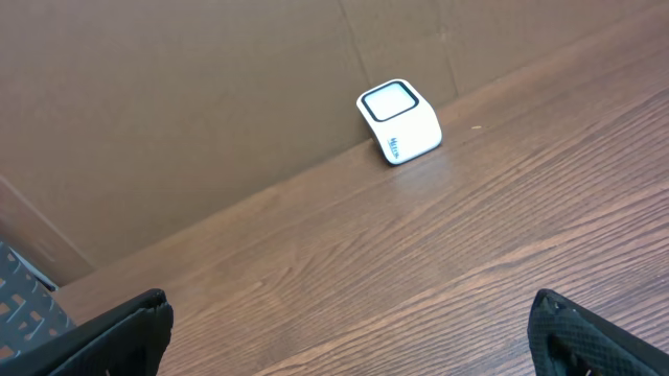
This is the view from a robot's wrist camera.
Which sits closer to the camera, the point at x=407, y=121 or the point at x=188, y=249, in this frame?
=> point at x=407, y=121
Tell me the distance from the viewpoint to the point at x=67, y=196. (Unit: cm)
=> 61.8
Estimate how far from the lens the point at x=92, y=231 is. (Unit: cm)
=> 65.7
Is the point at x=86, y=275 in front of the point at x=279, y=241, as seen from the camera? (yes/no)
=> No.
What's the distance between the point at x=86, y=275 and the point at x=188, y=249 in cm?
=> 31.9
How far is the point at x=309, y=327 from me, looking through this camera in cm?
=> 32.2
